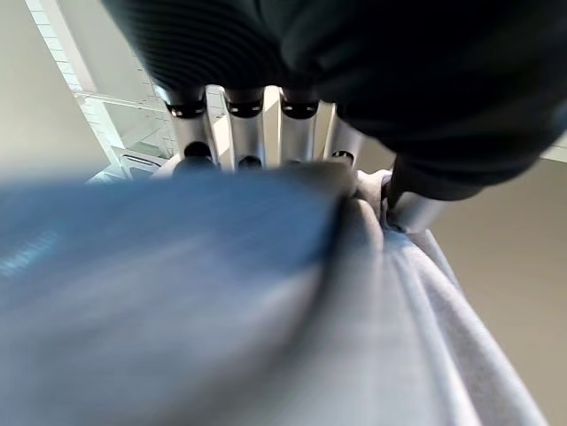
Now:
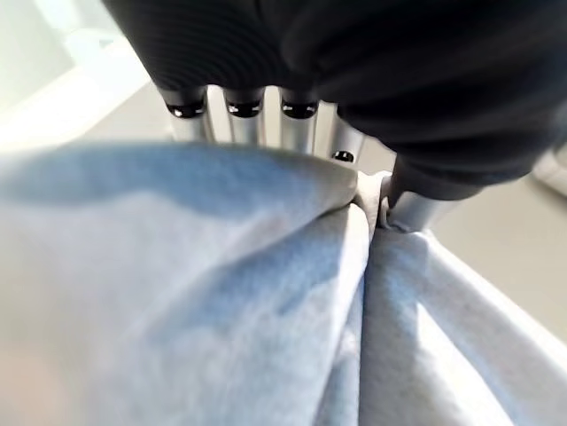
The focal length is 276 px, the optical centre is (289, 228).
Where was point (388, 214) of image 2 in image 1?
on the gripper
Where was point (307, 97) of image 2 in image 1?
on the gripper
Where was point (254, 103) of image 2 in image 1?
on the gripper
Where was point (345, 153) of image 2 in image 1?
on the gripper
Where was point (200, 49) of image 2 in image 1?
on the gripper
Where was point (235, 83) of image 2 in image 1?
on the gripper
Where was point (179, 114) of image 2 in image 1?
on the gripper
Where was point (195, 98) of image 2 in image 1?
on the gripper
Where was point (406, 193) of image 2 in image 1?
on the gripper
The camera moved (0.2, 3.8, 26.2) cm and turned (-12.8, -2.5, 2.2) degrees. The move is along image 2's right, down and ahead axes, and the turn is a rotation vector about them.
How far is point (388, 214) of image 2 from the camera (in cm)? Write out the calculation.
Match in image 1: it moves with the camera, so can't triangulate
Estimated depth ≈ 10.6 cm
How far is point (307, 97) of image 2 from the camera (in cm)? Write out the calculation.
Match in image 1: it moves with the camera, so can't triangulate
Estimated depth ≈ 10.7 cm
